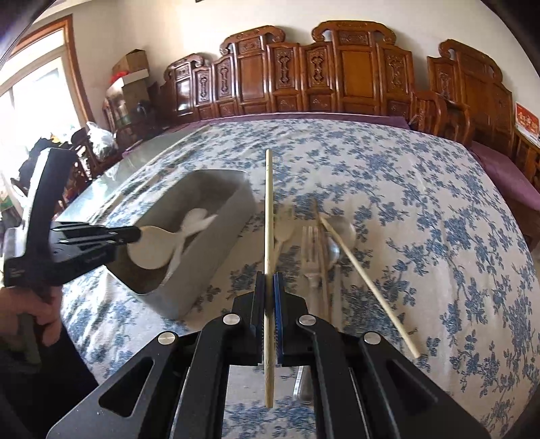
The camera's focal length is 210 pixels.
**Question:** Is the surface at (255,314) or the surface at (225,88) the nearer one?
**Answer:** surface at (255,314)

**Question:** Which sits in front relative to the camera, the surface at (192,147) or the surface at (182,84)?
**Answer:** surface at (192,147)

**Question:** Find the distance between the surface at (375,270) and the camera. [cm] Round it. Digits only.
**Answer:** 19

